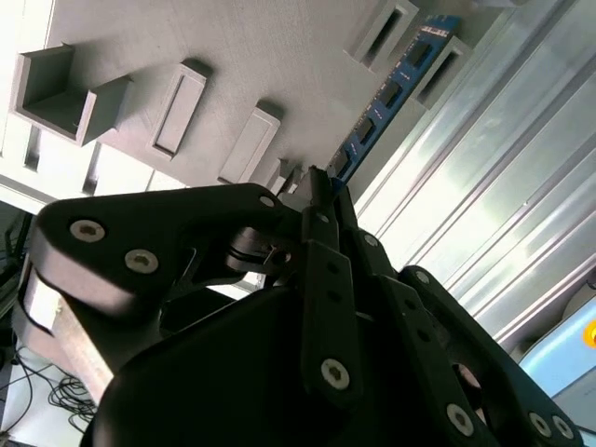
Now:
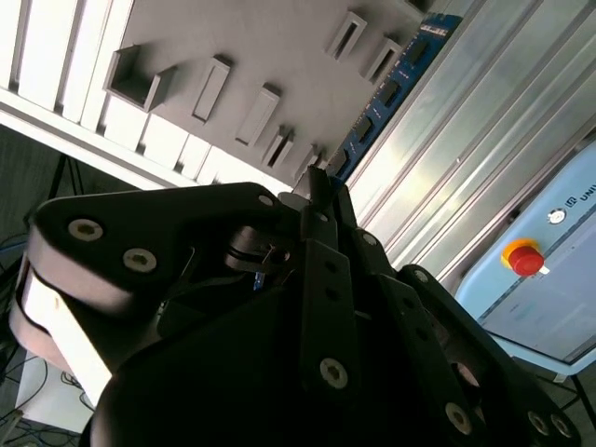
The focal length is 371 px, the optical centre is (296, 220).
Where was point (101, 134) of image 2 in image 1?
[34, 168]
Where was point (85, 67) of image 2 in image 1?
out of view
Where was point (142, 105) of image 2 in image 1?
[72, 136]
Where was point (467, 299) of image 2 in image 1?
hidden
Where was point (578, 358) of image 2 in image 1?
out of view
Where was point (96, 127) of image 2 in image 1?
[25, 159]
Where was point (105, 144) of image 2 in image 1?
[39, 182]
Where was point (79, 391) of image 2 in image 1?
[68, 413]
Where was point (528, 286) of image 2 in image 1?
out of view
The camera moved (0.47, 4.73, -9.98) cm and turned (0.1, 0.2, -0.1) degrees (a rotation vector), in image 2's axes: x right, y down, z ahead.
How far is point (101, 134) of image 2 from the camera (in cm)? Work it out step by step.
Match in image 1: (34, 168)
Lens distortion: small
With the camera's turn undone = (34, 168) rotated by (-0.1, -0.2, 0.1) degrees = (32, 168)
Parallax in x = 32 - 101 = -69 px
Pixels from centre = 32 - 296 = -264 px
Depth = (focal length * move right - pixels from centre * move ahead) / parallax = (371 * 0.47 - (-264) * (-9.98)) / (-69) = (174.37 - 2634.72) / (-69) = -2460.35 / (-69) = 35.7 cm
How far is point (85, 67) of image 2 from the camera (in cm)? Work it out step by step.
Match in image 1: out of view, so can't triangulate
Estimated depth ≈ 32.0 cm
